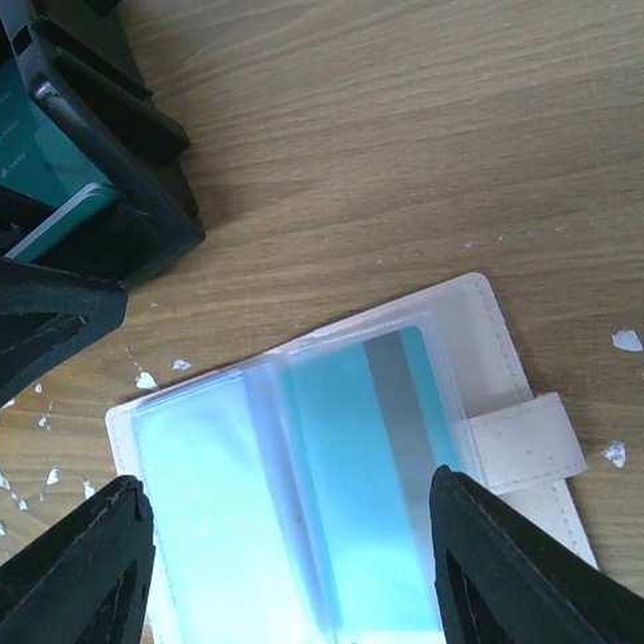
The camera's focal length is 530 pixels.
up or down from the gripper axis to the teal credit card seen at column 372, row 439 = Down.
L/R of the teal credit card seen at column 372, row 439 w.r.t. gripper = Right.
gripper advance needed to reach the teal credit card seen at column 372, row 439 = 58 millimeters.
